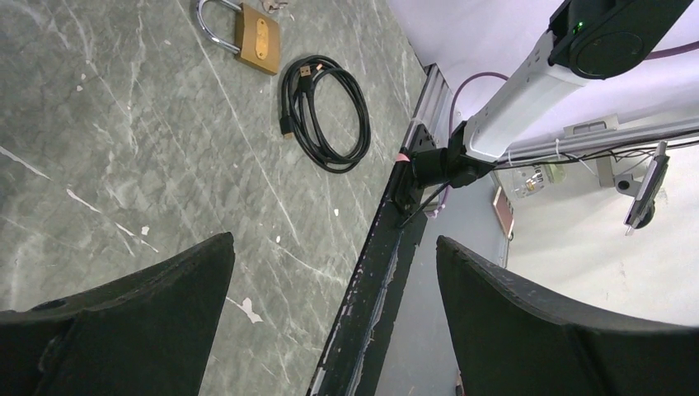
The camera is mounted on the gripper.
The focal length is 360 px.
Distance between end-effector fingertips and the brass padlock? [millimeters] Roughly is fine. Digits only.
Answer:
322
